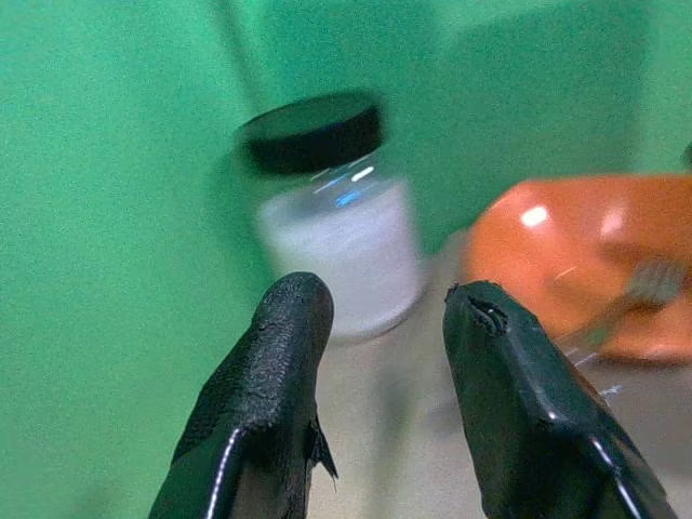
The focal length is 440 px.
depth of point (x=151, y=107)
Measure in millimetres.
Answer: approximately 261 millimetres
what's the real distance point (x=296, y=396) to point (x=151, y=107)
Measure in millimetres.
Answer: approximately 250 millimetres
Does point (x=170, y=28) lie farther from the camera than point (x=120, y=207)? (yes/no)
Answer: yes
